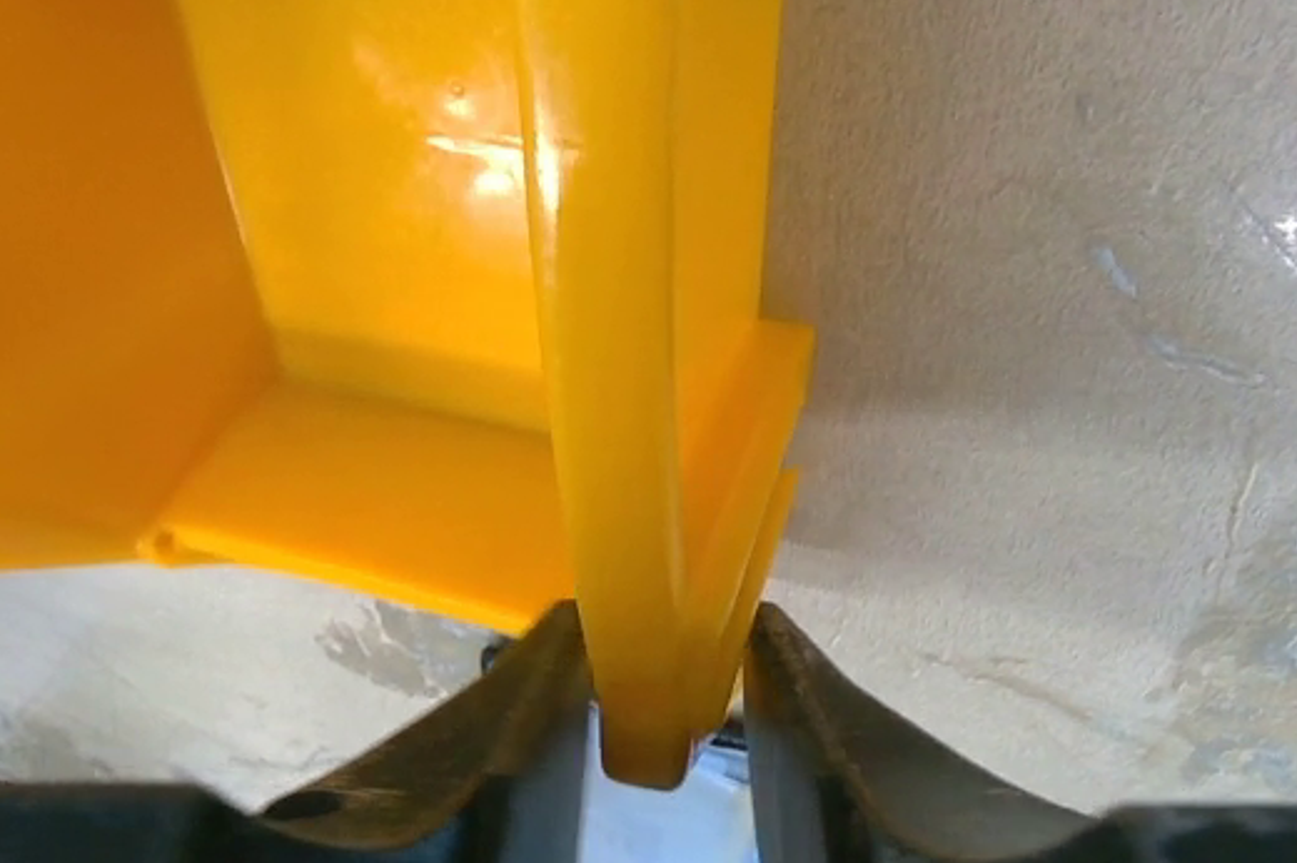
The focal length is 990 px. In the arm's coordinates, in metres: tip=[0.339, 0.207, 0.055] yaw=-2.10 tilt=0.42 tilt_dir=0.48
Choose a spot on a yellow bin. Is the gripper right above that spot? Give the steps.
Yellow bin: at (355, 265)
Where the gripper would land: (748, 466)
Offset right in the image ~ -0.071 m
Offset up in the image ~ 0.033 m
Image right, in the arm's axes = (cos(yaw), sin(yaw)) = (cos(-2.10), sin(-2.10)) = (-0.505, -0.863)
Image up, in the arm's axes = (-sin(yaw), cos(yaw)) = (0.863, -0.505)
Move = offset right * image right + offset up * image up = -0.071 * (-0.505, -0.863) + 0.033 * (0.863, -0.505) = (0.064, 0.045) m
Goal = tip + move = (0.339, 0.207) + (0.064, 0.045) = (0.403, 0.252) m
Length of the move = sqrt(0.064**2 + 0.045**2) = 0.078 m
Lined up (within 0.02 m)? 0.078 >= 0.02, so no
